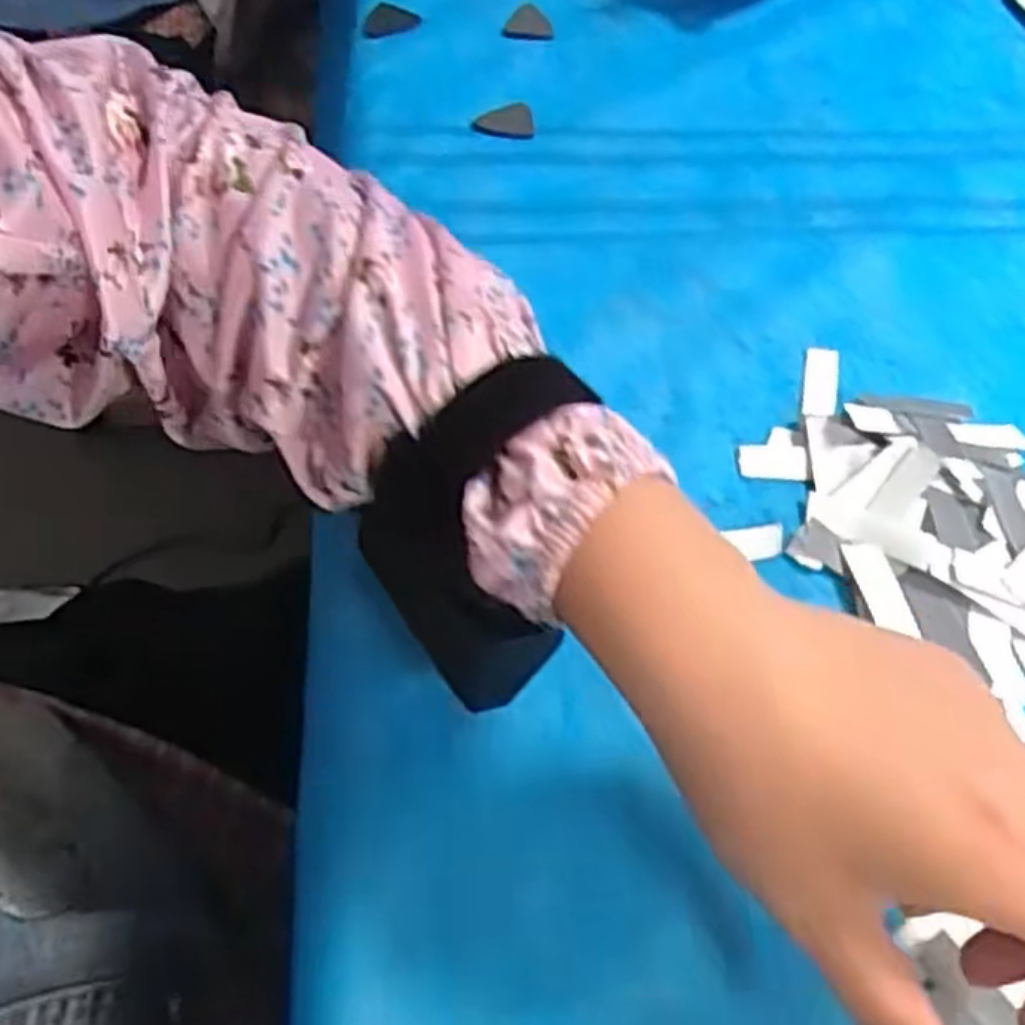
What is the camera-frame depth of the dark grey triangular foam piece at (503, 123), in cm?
48.0
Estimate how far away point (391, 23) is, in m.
0.509
